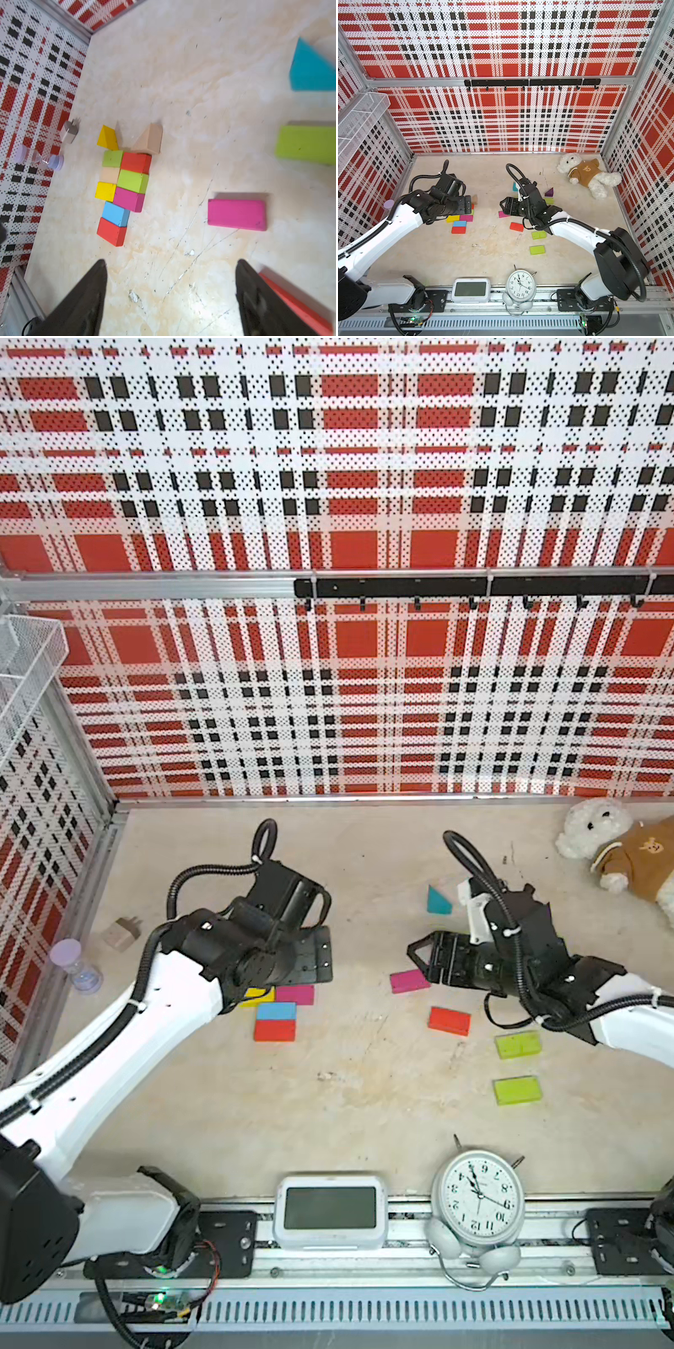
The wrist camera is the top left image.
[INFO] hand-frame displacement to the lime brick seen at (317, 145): 0.135 m right, 0.027 m up, 0.099 m forward
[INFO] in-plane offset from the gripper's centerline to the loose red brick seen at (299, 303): 0.113 m right, 0.084 m down
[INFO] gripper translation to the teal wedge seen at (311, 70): 0.132 m right, 0.084 m up, 0.132 m forward
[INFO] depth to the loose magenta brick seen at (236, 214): 0.201 m
